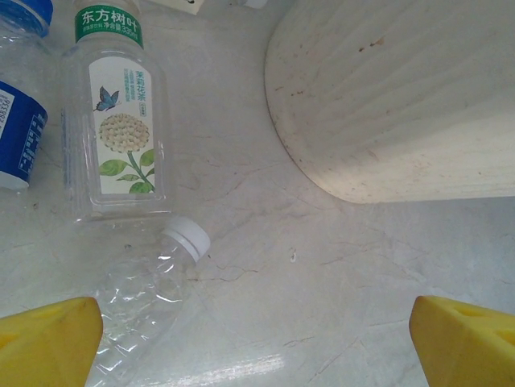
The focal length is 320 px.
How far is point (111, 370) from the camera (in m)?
0.199
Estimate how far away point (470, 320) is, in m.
0.073
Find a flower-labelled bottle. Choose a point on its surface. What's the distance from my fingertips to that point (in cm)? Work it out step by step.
Where the fingertips would meet: pixel (255, 314), depth ≈ 9.3 cm
Flower-labelled bottle: pixel (115, 100), depth ≈ 16.4 cm
Forward = object depth - fingertip depth = 16.4 - 9.3 = 7.1 cm
Right of the fingertips ≈ -7.3 cm
Down from the fingertips ≈ -8.4 cm
Total distance = sqrt(forward^2 + right^2 + down^2) = sqrt(7.1^2 + (-7.3)^2 + (-8.4)^2) = 13.2 cm
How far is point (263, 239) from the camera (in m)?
0.264
